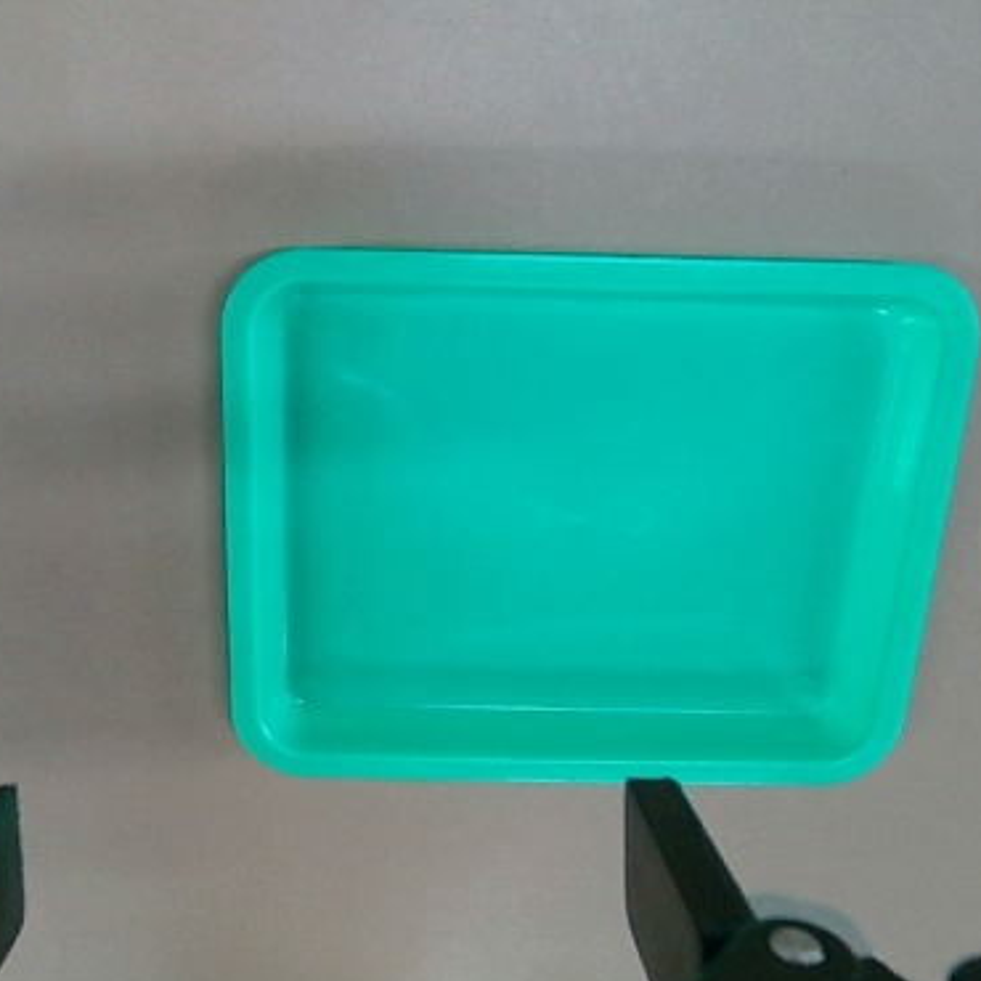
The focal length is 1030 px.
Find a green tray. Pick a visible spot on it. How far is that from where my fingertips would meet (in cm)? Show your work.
Where the fingertips would meet: at (323, 799), depth ≈ 16.4 cm
Green tray: at (581, 515), depth ≈ 49.7 cm
Ahead = object depth − fingertip depth = 49.7 − 16.4 = 33.3 cm
Right of the fingertips ≈ 10.3 cm
Down from the fingertips ≈ -1.6 cm
Total distance = √(ahead² + right² + down²) = √(33.3² + 10.3² + (-1.6)²) = 34.9 cm
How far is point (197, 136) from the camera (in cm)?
44.4
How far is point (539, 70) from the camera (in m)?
0.436
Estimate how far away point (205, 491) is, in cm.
49.4
